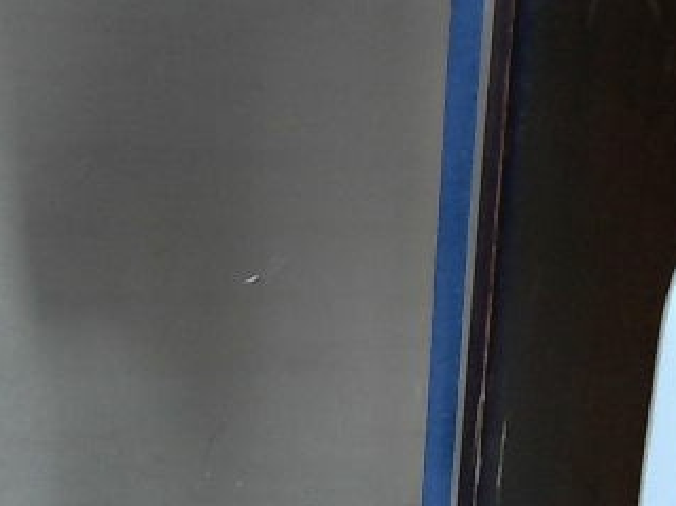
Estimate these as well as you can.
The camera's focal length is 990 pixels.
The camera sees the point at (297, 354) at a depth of 29 centimeters.
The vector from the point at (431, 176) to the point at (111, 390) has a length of 11 centimeters.
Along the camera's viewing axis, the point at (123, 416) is 28 centimeters out.
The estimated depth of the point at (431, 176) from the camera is 29 centimeters.
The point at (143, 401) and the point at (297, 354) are 5 centimeters apart.
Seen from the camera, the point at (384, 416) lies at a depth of 30 centimeters.
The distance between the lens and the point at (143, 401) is 28 centimeters.
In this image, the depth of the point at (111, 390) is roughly 28 centimeters.
